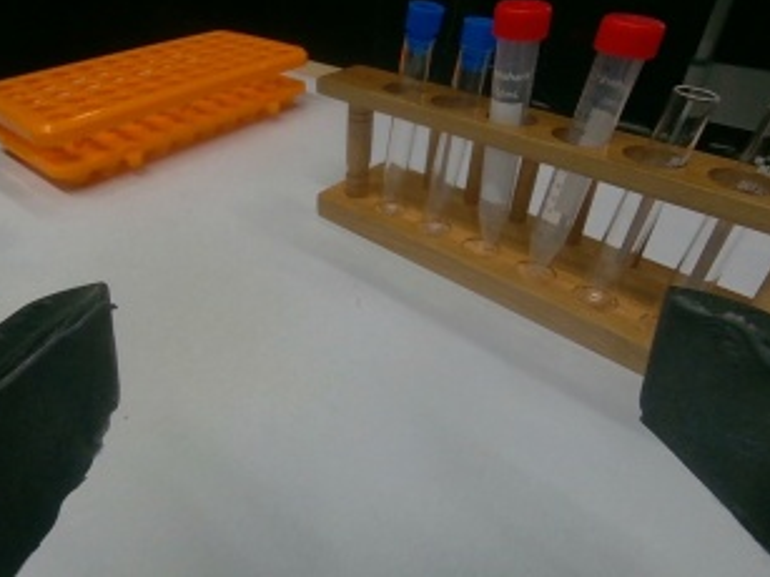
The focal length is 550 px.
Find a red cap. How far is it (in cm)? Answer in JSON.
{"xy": [628, 31], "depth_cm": 18.9}
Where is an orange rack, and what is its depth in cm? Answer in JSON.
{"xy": [99, 114], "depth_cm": 35.7}
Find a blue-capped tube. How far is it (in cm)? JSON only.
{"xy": [425, 16], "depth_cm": 24.2}
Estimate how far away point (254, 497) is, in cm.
18.8
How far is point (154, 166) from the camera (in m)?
0.40
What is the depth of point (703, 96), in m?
0.20
